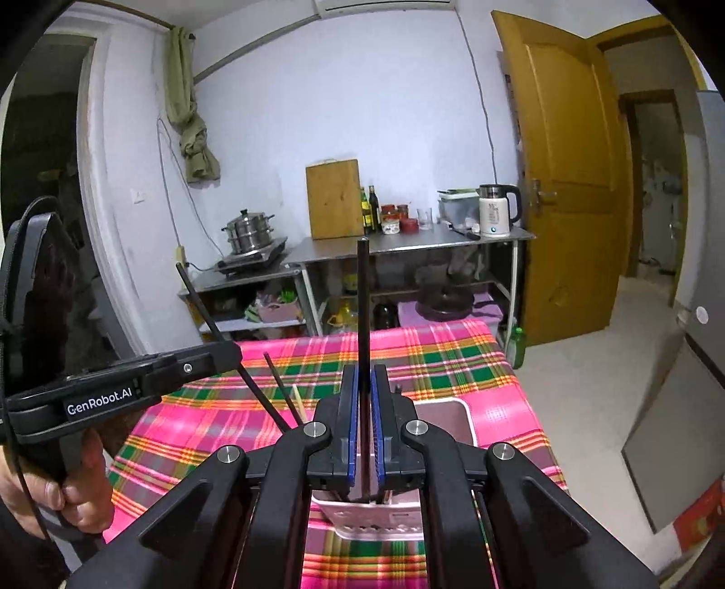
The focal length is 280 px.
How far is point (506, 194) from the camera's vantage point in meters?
1.064

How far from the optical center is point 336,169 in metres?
1.442

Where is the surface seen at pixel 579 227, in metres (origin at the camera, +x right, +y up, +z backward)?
(1.205, 0.427, -1.144)

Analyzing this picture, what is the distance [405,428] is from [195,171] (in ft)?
6.115

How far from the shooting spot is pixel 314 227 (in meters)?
1.597

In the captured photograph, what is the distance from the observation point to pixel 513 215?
1.122 meters

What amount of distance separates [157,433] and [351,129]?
5.354 ft

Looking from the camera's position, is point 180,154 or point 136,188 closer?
point 136,188

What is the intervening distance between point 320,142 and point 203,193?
844mm

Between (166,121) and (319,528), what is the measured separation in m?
1.931

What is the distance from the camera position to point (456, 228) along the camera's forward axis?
4.490 ft

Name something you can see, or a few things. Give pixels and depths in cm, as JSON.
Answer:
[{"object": "pink holder", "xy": [445, 415], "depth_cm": 25.5}]

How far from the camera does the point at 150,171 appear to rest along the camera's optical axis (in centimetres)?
103.5

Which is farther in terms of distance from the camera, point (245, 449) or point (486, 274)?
point (486, 274)

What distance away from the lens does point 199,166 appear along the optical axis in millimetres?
1359

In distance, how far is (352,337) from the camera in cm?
64.7

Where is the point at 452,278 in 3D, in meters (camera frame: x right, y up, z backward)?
(0.526, 0.150, -1.531)
